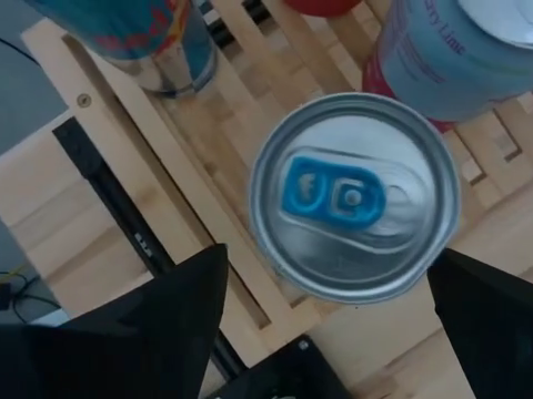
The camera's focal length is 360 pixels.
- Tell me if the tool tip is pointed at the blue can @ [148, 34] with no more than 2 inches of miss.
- nope
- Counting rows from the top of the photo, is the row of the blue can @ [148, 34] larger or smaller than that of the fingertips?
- The row number is smaller for the blue can @ [148, 34].
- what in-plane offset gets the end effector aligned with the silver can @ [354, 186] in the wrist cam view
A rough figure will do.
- Correction is 0 inches to the right and 1 inch up.
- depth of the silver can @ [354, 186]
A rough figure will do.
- Estimated at 4 inches.
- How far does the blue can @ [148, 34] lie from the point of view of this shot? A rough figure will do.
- 6 inches, roughly.
